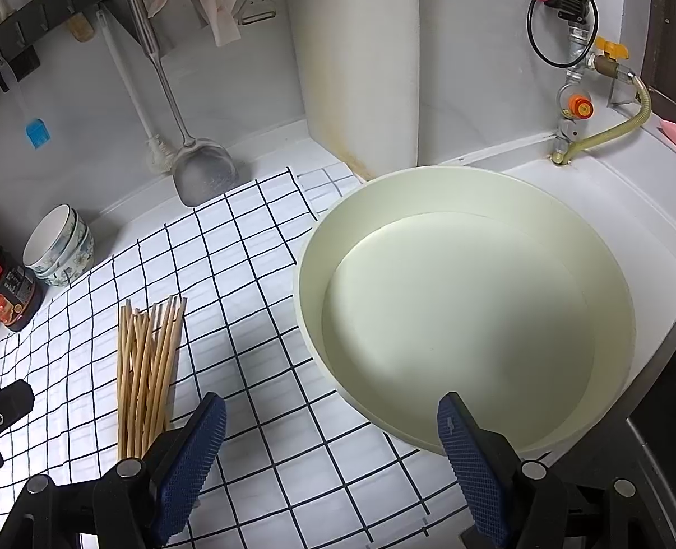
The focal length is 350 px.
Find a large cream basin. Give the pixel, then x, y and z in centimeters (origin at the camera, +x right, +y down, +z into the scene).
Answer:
[466, 316], at (11.5, 3.5, 29.4)

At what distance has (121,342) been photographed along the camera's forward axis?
0.352 meters

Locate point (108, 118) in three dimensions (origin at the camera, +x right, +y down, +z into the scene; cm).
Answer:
(-34.1, -25.0, 39.9)

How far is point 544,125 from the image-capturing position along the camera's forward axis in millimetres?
458

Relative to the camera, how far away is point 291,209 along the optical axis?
1.474 ft

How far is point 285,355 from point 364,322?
8.2 centimetres

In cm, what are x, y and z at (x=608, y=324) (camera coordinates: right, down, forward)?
(24.5, 3.5, 23.8)

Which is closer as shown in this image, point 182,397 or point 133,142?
point 182,397

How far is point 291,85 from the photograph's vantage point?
0.517 metres

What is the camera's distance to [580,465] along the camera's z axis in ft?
0.680

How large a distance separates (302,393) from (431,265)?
17.4 cm

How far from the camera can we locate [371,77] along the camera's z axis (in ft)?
1.131

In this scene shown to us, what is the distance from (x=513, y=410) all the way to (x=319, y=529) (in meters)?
0.178

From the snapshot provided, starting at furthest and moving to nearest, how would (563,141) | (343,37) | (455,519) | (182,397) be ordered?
1. (563,141)
2. (343,37)
3. (182,397)
4. (455,519)

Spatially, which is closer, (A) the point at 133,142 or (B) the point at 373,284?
(B) the point at 373,284

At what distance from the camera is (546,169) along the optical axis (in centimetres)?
47.0

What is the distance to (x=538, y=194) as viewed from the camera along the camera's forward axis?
1.023 ft

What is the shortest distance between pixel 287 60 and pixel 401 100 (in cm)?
26.9
